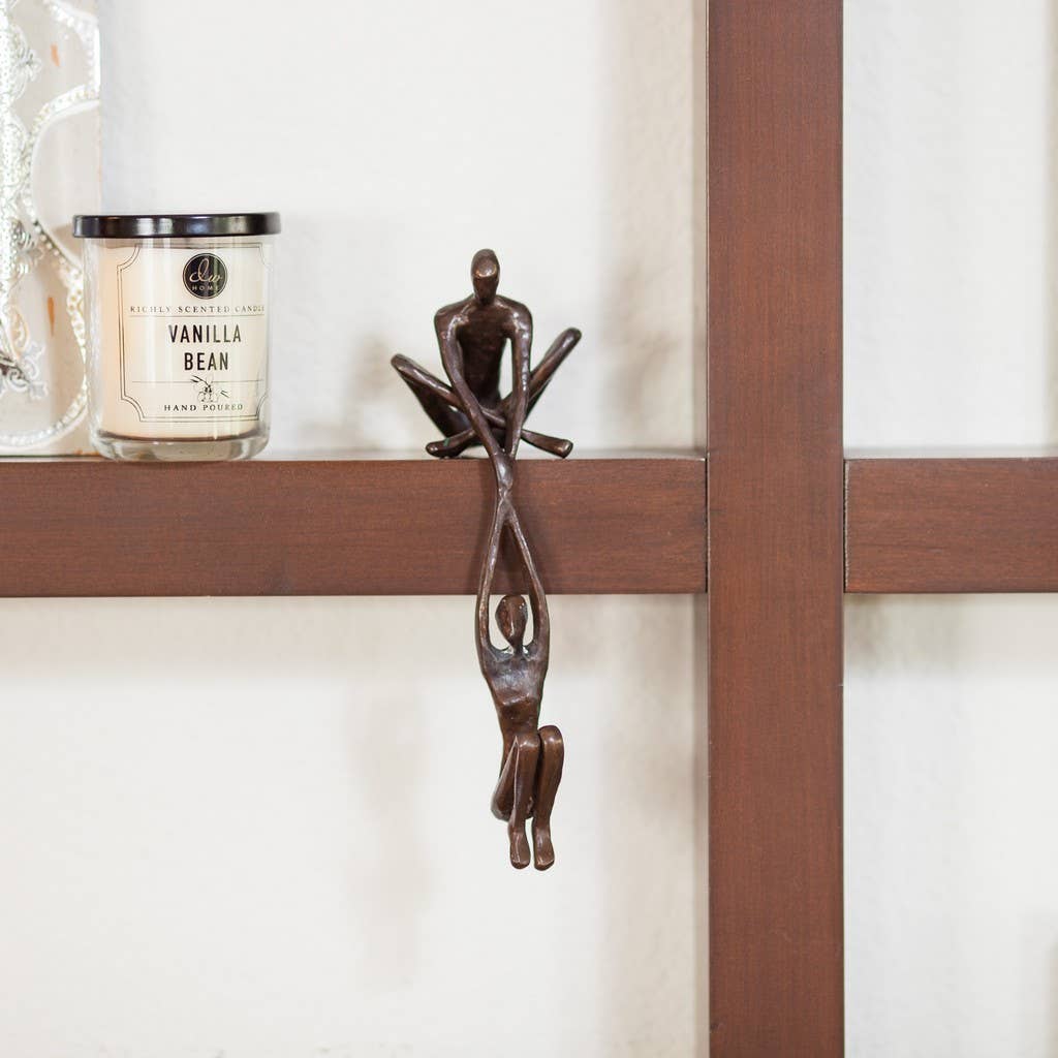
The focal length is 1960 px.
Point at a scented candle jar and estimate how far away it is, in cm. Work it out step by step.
Location: (179, 334)
Endpoints: (177, 458), (179, 215)
Size in pixels = √((179 − 177)² + (458 − 215)²) = 243 px
Physical size ≈ 8.8 cm
Distance = focal length × physical size ÷ size in pixels = 1960 × 8.8 ÷ 243 = 71.0 cm
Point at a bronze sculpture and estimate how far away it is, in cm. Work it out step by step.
Location: (502, 436)
Endpoints: (477, 254), (536, 868)
Size in pixels = √((536 − 477)² + (868 − 254)²) = 617 px
Physical size ≈ 22.9 cm
Distance = focal length × physical size ÷ size in pixels = 1960 × 22.9 ÷ 617 = 72.7 cm
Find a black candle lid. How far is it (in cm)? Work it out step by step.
Location: (175, 225)
Endpoints: (73, 227), (278, 223)
Size in pixels = √((278 − 73)² + (227 − 223)²) = 205 px
Physical size ≈ 7.4 cm
Distance = focal length × physical size ÷ size in pixels = 1960 × 7.4 ÷ 205 = 70.8 cm
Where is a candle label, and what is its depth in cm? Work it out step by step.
Location: (194, 334)
Endpoints: (192, 247), (192, 423)
Size in pixels = 423 − 247 = 176 px
Physical size ≈ 6.4 cm
Distance = focal length × physical size ÷ size in pixels = 1960 × 6.4 ÷ 176 = 71.3 cm
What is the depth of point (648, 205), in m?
0.807
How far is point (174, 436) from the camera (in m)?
0.716
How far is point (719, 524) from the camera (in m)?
0.738
